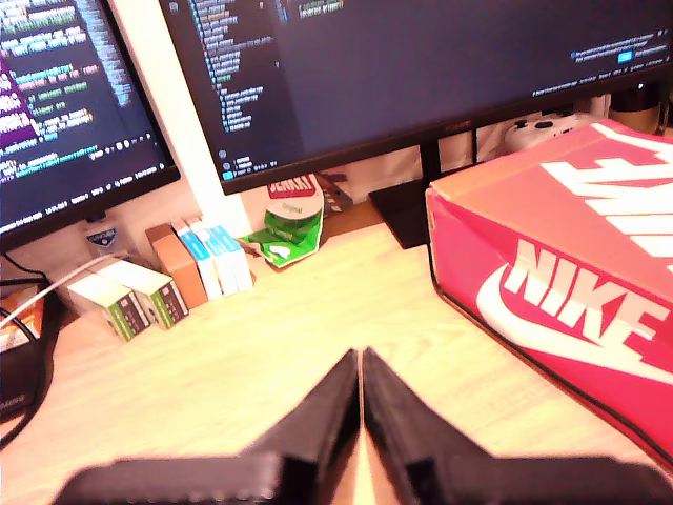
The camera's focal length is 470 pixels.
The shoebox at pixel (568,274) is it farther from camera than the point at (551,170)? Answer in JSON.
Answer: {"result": false}
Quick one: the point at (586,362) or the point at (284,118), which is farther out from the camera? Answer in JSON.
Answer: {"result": "point at (284,118)"}
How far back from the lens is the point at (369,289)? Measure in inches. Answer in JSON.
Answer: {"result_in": 19.9}
